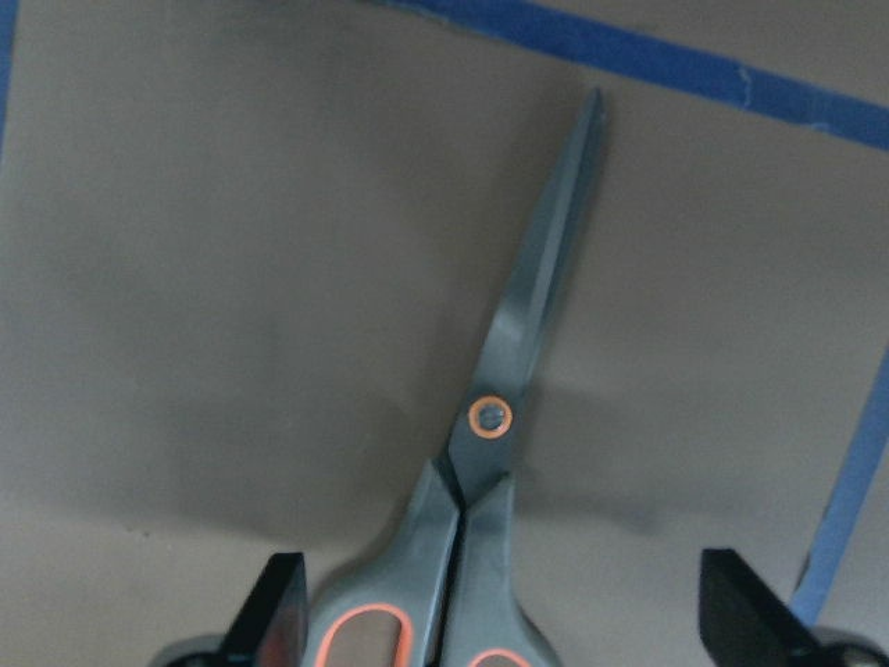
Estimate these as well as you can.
<question>how far do my fingers have to go to hit the scissors at (442,580), each way
(Unit: millimeters) A rough figure will do.</question>
<answer>Left 14mm / down 6mm / forward 5mm.</answer>
